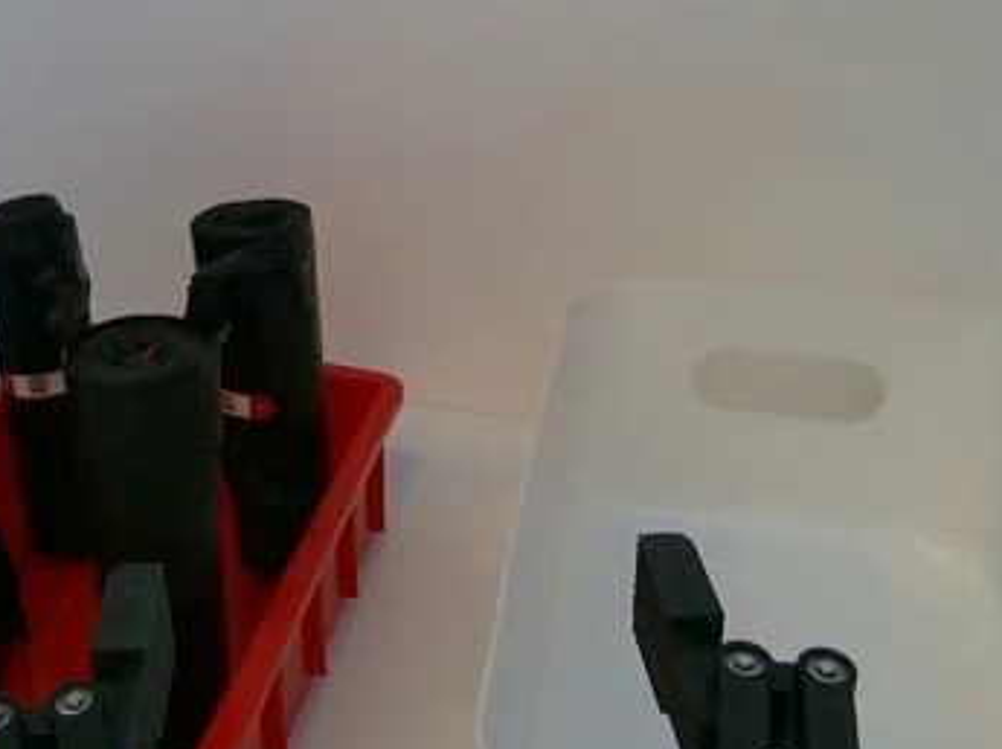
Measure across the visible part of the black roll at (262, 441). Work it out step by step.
Actual size ≈ 16.0 cm
Edge pixels: (247, 201), (271, 575)
Size in the image = √((271 - 247)² + (575 - 201)²) = 375 px
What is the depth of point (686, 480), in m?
0.524
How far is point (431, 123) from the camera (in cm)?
57.0
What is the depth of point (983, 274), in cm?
52.2
